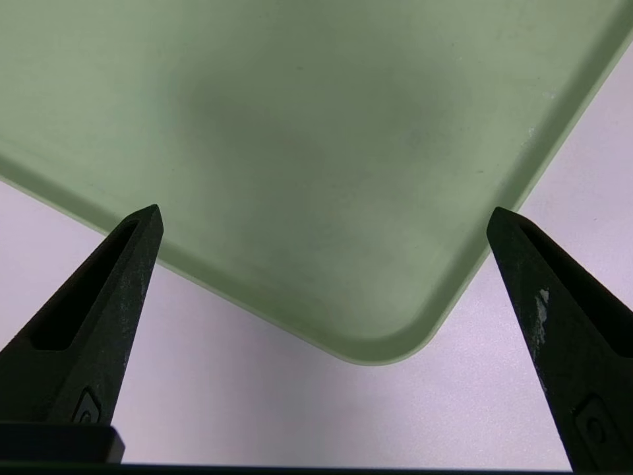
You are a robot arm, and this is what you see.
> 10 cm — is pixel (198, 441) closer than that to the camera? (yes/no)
No.
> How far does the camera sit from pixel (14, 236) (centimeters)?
Approximately 22.5 cm.
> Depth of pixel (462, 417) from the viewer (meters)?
Approximately 0.232 m.
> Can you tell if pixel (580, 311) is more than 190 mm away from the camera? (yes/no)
No.
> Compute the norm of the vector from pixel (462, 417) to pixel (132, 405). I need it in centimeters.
Approximately 18.6 cm.
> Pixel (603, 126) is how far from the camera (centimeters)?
Approximately 19.6 cm.
